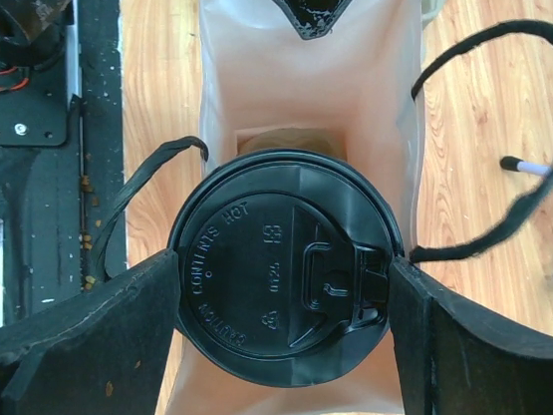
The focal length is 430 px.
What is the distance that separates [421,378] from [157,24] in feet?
1.487

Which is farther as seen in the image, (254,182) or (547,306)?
(547,306)

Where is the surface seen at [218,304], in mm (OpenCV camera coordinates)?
(-20, 34, 149)

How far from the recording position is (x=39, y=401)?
7.1 centimetres

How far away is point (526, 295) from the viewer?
0.551 m

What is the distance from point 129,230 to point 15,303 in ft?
0.359

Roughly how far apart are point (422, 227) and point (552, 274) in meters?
0.222

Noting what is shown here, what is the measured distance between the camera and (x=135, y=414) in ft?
0.363

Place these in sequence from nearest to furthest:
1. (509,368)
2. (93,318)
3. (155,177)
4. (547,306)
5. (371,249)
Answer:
(509,368) → (93,318) → (371,249) → (155,177) → (547,306)

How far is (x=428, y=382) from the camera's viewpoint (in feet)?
0.314

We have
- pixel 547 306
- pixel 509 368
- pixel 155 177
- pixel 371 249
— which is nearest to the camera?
pixel 509 368

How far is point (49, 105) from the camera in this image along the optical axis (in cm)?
40.1

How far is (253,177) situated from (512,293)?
0.523 meters

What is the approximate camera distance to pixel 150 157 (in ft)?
1.361

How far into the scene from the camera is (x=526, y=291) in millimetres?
552

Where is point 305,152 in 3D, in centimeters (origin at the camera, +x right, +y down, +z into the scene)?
(1.0, -1.9, 14.9)

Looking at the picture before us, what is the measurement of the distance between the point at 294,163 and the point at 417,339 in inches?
2.84

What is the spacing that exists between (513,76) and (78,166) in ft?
1.946

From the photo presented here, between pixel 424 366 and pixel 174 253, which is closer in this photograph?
pixel 424 366

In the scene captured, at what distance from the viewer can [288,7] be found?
0.182m

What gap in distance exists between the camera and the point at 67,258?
393mm

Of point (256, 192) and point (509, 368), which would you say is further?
point (256, 192)

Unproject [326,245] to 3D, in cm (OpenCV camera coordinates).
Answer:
(1.7, 1.3, 14.6)
